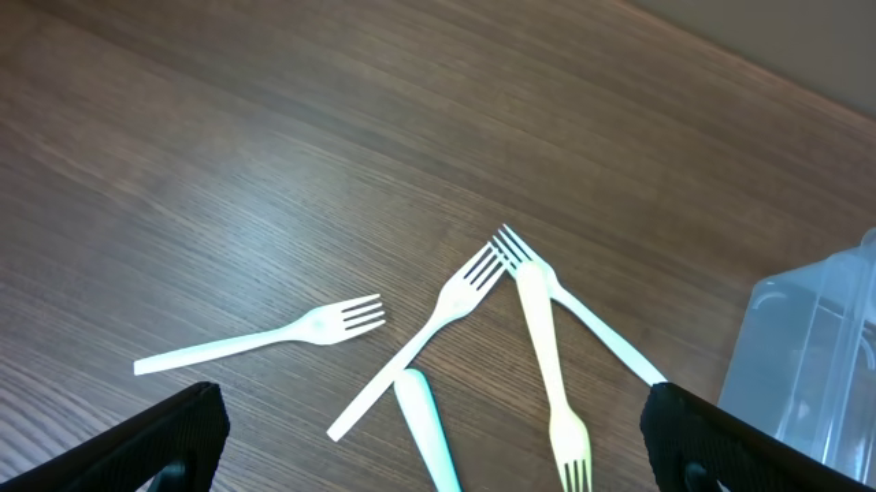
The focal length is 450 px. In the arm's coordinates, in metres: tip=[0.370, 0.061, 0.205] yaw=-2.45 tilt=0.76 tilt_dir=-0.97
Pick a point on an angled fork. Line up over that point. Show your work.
Angled fork: pixel (330, 325)
Spot straight below the gripper: (406, 388)
Error right in the picture ≈ -0.054 m
Error up in the picture ≈ 0.040 m
Picture right, in the arm's axes = (cos(yaw), sin(yaw)) = (cos(-2.45), sin(-2.45)) = (-0.770, -0.638)
Picture up, in the arm's axes = (-sin(yaw), cos(yaw)) = (0.638, -0.770)
Move = error right × picture right + error up × picture up = -0.054 × (-0.770, -0.638) + 0.040 × (0.638, -0.770) = (0.067, 0.004) m
Target = tip + move = (0.370, 0.061) + (0.067, 0.004) = (0.437, 0.065) m
Length of the move = √(0.067² + 0.004²) = 0.067 m
Lined up to begin with (within 0.02 m)? 0.067 ≥ 0.02, so no
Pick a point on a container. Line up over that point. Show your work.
Container: pixel (798, 391)
Spot straight below the gripper: (406, 388)
Error right in the picture ≈ 0.231 m
Error up in the picture ≈ 0.000 m
Picture right, in the arm's axes = (cos(yaw), sin(yaw)) = (cos(-2.45), sin(-2.45)) = (-0.770, -0.638)
Picture up, in the arm's axes = (-sin(yaw), cos(yaw)) = (0.638, -0.770)
Move = error right × picture right + error up × picture up = 0.231 × (-0.770, -0.638) + 0.000 × (0.638, -0.770) = (-0.178, -0.147) m
Target = tip + move = (0.370, 0.061) + (-0.178, -0.147) = (0.192, -0.086) m
Length of the move = √((-0.178)² + (-0.147)²) = 0.231 m
Lined up to begin with (within 0.02 m)? 0.231 ≥ 0.02, so no
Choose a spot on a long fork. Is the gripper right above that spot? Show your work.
Long fork: pixel (472, 280)
Spot straight below the gripper: (406, 388)
Error right in the picture ≈ 0.047 m
Error up in the picture ≈ 0.077 m
Picture right, in the arm's axes = (cos(yaw), sin(yaw)) = (cos(-2.45), sin(-2.45)) = (-0.770, -0.638)
Picture up, in the arm's axes = (-sin(yaw), cos(yaw)) = (0.638, -0.770)
Move = error right × picture right + error up × picture up = 0.047 × (-0.770, -0.638) + 0.077 × (0.638, -0.770) = (0.013, -0.089) m
Target = tip + move = (0.370, 0.061) + (0.013, -0.089) = (0.383, -0.028) m
Length of the move = √(0.013² + (-0.089)²) = 0.090 m
Lined up (within 0.02 m)? 0.090 ≥ 0.02, so no
